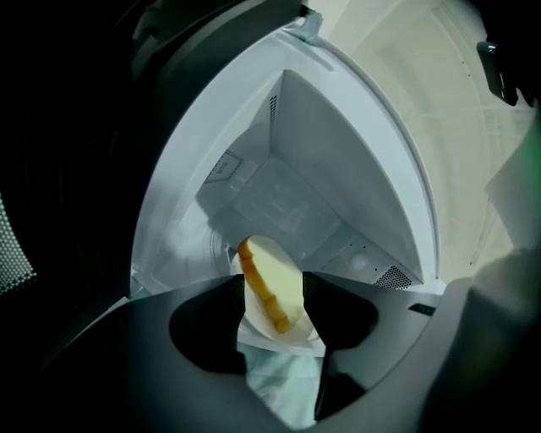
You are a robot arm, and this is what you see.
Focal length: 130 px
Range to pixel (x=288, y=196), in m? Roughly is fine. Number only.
0.33
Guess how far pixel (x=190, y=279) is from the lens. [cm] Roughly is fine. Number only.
11
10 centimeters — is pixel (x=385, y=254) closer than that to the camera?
no
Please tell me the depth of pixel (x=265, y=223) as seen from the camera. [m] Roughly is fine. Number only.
0.35
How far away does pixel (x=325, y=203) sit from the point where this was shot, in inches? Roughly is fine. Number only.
13
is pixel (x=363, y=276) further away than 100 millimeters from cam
yes
